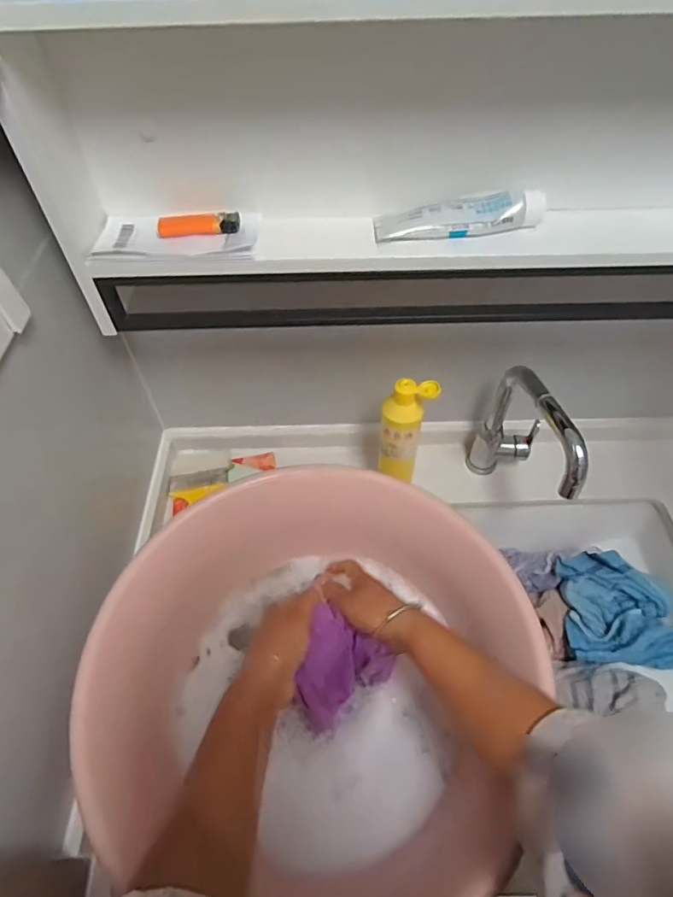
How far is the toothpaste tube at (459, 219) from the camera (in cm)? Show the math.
Opposite edges: (373, 231), (546, 205)
Actual size ≈ 17.2 cm
Size in the image = √((546 − 373)² + (231 − 205)²) = 175 px
Focal length ≈ 510 px
Depth = focal length × actual size ÷ size in the image = 510 × 17.2 ÷ 175 = 50.1 cm
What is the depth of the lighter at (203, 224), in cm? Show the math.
Opposite edges: (156, 228), (240, 222)
Actual size ≈ 8.4 cm
Size in the image = √((240 − 156)² + (228 − 222)²) = 84 px
Depth = focal length × actual size ÷ size in the image = 510 × 8.4 ÷ 84 = 51.0 cm
